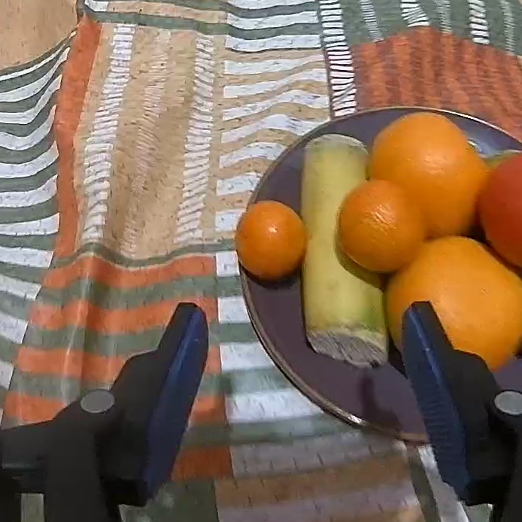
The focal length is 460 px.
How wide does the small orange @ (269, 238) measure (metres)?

Around 0.031 m across.

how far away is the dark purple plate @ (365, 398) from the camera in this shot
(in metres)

It's 0.184 m away.

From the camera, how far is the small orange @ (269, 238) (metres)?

Estimated at 0.198 m.

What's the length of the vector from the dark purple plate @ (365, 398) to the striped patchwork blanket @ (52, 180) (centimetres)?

Estimated: 21.6 cm.

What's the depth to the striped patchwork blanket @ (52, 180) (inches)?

Somewhere near 9.9 in.

